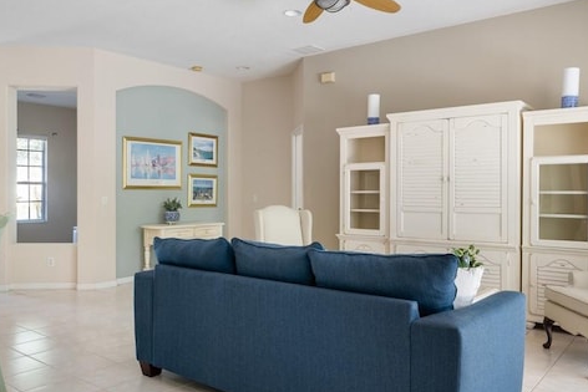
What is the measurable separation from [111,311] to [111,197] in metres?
1.81

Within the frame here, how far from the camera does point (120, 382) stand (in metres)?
3.03

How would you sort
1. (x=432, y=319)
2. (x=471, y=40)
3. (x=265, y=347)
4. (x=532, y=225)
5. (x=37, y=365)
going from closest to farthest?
(x=432, y=319) < (x=265, y=347) < (x=37, y=365) < (x=532, y=225) < (x=471, y=40)

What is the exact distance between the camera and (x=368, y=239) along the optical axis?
517 centimetres

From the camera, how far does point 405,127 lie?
15.8ft

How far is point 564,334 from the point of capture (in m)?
4.16

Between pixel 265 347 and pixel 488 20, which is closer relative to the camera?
pixel 265 347

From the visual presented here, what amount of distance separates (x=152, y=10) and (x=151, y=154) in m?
2.37

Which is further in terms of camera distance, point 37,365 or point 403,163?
point 403,163

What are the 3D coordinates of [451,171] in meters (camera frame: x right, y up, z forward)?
(1.46, 0.23, 4.55)

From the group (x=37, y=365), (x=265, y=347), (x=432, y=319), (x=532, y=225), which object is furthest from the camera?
(x=532, y=225)

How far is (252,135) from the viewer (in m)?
7.63

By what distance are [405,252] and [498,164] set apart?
1.18m

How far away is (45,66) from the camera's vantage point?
19.3 feet

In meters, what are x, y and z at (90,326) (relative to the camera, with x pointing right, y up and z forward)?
(-1.78, -1.15, 4.30)

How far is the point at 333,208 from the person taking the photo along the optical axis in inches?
239

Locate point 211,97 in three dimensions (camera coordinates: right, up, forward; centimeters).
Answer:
(-123, 146, 734)

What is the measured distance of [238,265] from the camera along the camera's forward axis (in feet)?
8.95

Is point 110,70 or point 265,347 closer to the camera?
point 265,347

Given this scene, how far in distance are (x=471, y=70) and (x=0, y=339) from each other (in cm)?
495

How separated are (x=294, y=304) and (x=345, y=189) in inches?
121

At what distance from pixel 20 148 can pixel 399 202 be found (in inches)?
281

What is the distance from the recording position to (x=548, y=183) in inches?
165
